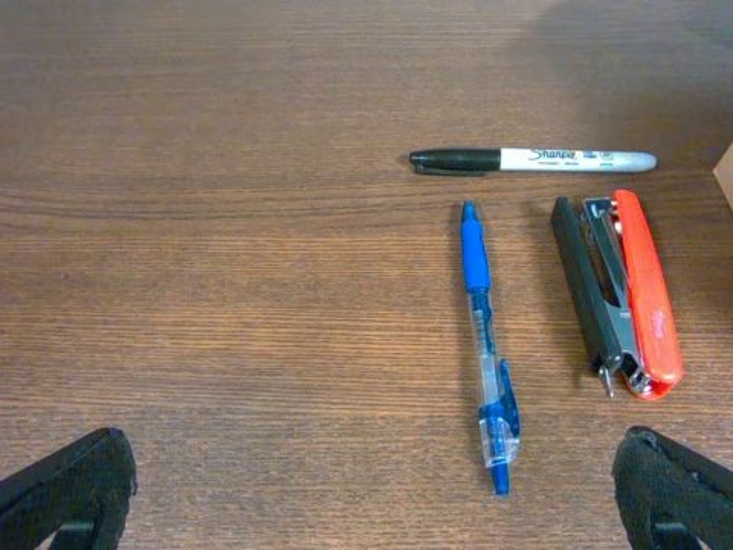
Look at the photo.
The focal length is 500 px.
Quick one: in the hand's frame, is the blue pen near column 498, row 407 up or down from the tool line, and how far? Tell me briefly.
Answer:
It's 64 millimetres down in the gripper's frame.
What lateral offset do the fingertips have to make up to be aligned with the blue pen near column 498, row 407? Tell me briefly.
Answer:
Something like 49 millimetres to the right.
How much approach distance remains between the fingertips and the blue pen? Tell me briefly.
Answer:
86 millimetres in the pointing direction.
